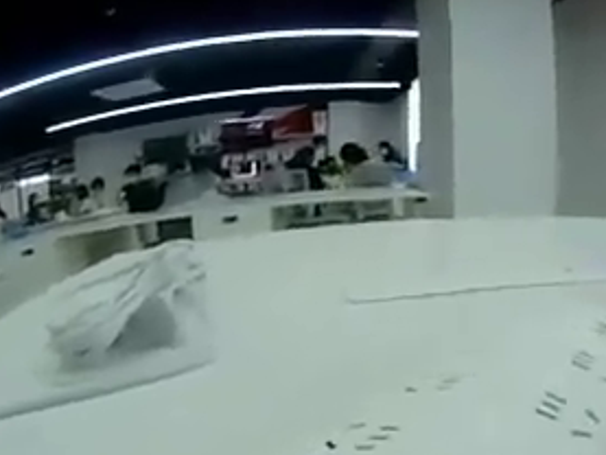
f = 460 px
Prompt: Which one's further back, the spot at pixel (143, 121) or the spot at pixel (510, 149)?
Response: the spot at pixel (143, 121)

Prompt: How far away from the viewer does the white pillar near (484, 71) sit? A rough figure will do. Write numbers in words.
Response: two hundred fifty-nine centimetres

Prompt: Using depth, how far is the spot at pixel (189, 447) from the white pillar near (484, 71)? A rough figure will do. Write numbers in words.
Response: two hundred eighty-seven centimetres

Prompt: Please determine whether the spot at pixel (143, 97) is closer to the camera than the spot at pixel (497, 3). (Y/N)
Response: N

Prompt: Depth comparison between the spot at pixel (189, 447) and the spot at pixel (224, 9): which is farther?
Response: the spot at pixel (224, 9)

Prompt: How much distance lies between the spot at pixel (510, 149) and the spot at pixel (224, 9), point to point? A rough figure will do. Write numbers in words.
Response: three hundred thirteen centimetres

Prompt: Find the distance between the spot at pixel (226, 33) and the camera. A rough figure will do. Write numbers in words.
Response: four hundred forty-two centimetres

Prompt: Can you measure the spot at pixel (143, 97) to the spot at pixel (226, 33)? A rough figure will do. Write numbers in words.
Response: one hundred thirty-five centimetres

